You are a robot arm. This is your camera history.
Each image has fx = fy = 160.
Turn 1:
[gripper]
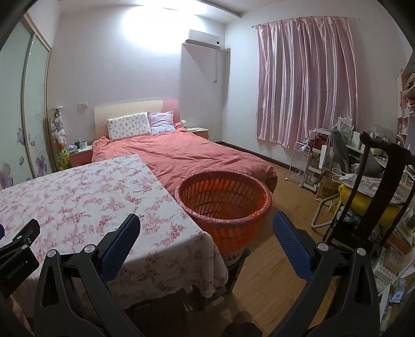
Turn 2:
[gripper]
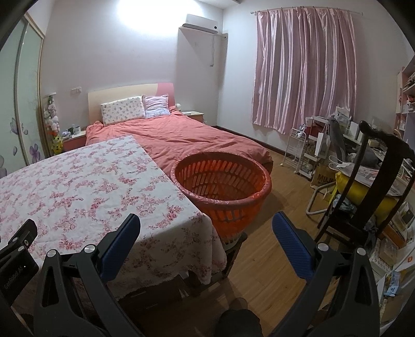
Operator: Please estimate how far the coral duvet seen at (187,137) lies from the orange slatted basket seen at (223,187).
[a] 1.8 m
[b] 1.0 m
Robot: b
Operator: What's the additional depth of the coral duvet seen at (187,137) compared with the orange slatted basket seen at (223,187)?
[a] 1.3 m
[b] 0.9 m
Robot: b
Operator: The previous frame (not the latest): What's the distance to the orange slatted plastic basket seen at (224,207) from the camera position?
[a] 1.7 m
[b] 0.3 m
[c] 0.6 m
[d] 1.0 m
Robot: c
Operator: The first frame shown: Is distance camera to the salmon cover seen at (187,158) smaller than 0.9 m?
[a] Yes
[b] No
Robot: b
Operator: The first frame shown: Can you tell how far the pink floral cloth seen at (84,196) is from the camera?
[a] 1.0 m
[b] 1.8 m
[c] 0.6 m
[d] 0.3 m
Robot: d
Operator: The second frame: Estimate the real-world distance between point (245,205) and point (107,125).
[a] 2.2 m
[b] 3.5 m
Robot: a
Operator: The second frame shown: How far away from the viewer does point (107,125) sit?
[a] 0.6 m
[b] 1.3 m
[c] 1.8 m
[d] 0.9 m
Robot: c
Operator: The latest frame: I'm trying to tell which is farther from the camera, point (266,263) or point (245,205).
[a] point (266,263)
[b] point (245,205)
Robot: a
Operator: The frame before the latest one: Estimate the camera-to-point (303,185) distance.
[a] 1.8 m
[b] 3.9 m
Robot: a
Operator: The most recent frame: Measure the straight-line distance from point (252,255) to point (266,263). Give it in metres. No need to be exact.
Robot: 0.1 m.
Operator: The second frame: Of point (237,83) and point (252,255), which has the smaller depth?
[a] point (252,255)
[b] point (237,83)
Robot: a
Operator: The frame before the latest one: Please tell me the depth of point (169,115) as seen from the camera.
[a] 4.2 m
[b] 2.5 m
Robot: b
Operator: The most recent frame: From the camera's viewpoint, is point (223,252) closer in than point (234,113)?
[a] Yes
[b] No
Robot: a
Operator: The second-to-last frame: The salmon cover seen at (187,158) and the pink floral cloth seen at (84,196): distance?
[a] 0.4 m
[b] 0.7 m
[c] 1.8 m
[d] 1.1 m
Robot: d
